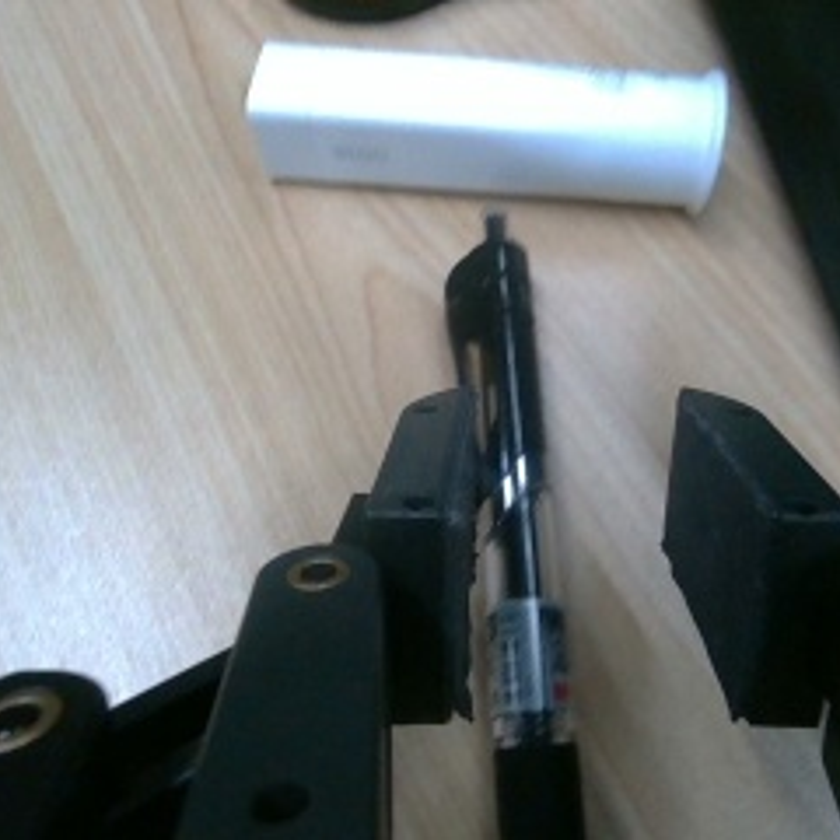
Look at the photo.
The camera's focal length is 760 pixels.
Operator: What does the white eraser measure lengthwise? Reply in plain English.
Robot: I'd say 3.5 inches.
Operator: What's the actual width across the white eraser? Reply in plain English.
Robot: 0.9 inches
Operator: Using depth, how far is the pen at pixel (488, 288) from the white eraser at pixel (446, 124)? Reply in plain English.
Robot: Best guess: 1.4 inches.
